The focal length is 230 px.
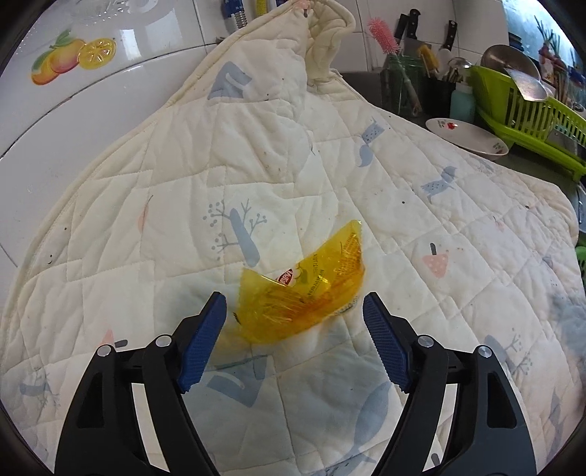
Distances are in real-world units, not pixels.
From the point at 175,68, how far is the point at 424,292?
0.345m

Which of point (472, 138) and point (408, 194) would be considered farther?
point (472, 138)

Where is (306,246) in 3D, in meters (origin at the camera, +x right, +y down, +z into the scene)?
(0.011, 0.010, 0.206)

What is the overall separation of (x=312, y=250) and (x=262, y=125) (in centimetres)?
12.3

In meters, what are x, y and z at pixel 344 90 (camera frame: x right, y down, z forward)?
(0.074, -0.217, 0.279)

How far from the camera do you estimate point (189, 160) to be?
17.1 cm

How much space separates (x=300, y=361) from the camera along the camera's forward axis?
140 mm

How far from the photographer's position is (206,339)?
0.084m

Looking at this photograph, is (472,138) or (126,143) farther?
(472,138)

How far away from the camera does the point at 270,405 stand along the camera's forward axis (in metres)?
0.119

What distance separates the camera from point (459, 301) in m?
0.141

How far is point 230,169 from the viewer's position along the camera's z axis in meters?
0.180

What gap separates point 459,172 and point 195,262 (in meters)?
0.327

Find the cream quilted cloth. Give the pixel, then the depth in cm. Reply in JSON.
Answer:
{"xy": [176, 175], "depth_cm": 16.8}

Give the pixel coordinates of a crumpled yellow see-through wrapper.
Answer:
(308, 289)

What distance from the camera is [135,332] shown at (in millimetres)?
130

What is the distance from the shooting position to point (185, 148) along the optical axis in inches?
6.69

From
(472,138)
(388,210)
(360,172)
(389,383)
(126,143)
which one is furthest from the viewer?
(472,138)

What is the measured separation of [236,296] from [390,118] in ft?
1.029
